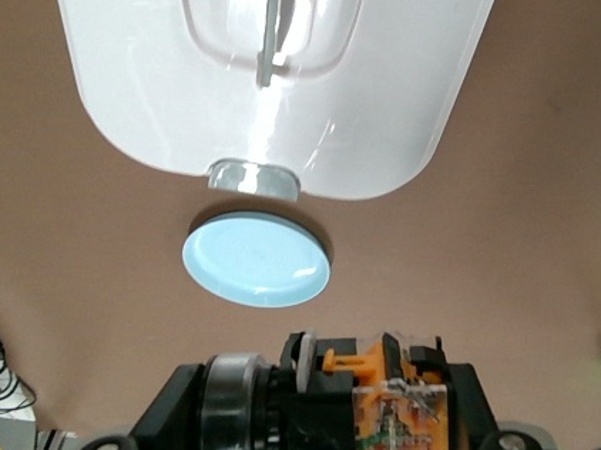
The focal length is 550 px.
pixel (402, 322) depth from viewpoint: 0.823 metres
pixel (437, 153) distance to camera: 0.563 metres
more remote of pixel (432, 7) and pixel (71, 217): pixel (71, 217)
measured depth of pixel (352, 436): 0.134 metres
